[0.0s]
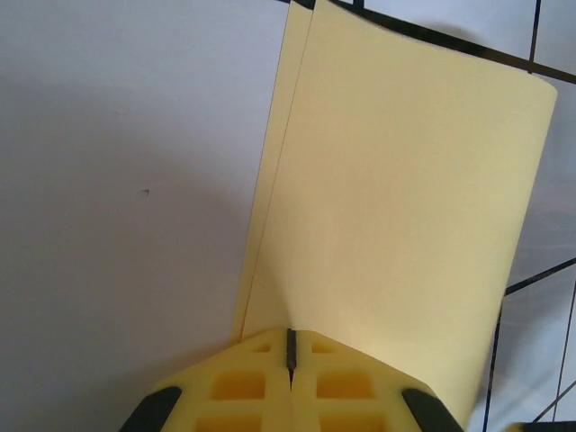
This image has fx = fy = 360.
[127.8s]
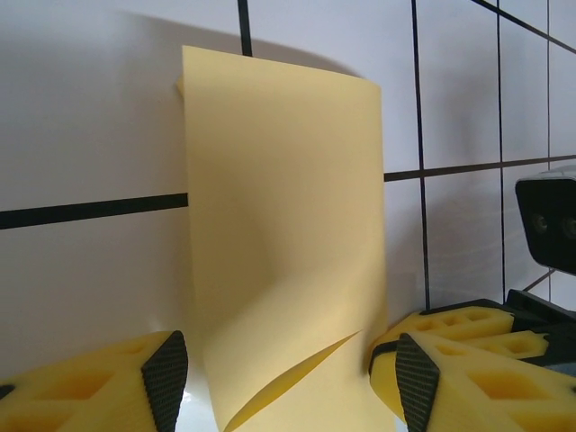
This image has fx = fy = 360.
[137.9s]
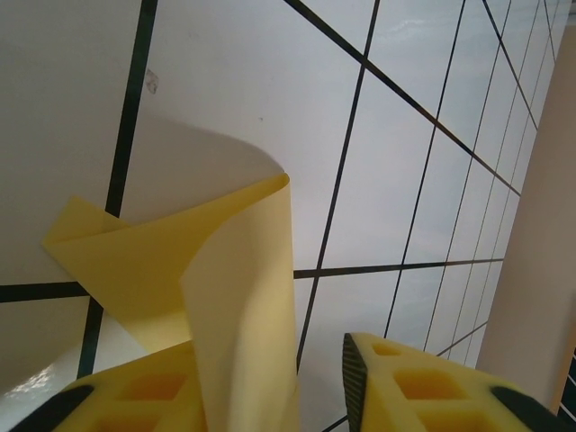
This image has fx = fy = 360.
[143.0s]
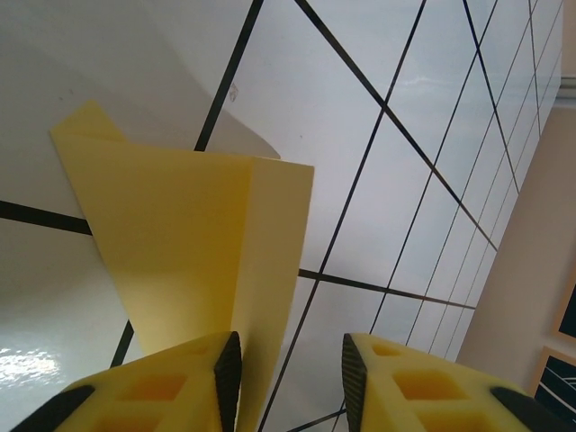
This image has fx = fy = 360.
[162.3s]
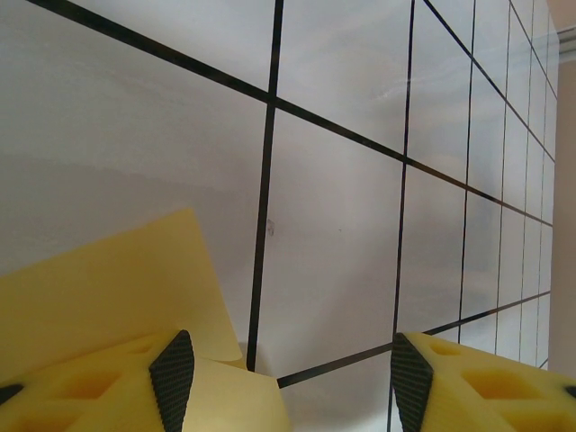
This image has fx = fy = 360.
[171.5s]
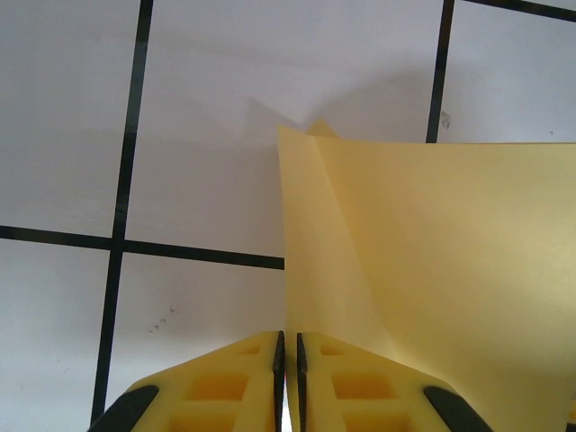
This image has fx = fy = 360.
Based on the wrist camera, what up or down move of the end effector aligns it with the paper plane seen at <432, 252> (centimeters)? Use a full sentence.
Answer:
According to the wrist camera, the paper plane seen at <432, 252> sits relative to the claw's center line at 0.7 cm up.
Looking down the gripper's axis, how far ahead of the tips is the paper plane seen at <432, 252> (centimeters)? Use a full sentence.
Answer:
In the gripper's forward direction, the gap from the tips to the paper plane seen at <432, 252> measures 3.6 cm.
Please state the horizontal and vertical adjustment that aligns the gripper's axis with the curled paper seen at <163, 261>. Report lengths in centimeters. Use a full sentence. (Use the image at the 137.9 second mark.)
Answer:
To aim the arm at the curled paper seen at <163, 261>, jog it 3.7 cm to the left and 1.5 cm up.
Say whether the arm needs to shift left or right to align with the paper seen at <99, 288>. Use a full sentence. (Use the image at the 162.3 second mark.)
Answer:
With the gripper as reference, the paper seen at <99, 288> sits to the left.
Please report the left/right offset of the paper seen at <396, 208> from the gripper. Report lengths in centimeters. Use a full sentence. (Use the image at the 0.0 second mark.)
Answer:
I need to move sideways to line up with the paper seen at <396, 208>, and the move is 3.3 cm to the right.
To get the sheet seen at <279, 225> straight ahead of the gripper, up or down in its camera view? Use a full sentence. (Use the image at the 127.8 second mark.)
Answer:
For the jaws to point directly at the sheet seen at <279, 225>, the camera frame direction is up.
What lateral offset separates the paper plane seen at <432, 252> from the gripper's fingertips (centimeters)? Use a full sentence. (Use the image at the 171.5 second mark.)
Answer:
The side offset from the fingertips to the paper plane seen at <432, 252> works out to 4.9 cm to the right.
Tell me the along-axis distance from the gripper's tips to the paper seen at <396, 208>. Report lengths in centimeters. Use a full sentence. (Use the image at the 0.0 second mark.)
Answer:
Along the tool axis, the paper seen at <396, 208> sits beyond the tool tip by 3.2 cm.
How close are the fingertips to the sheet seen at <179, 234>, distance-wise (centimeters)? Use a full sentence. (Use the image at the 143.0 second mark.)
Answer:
The gap from the gripper tips to the sheet seen at <179, 234> is around 5.0 cm.
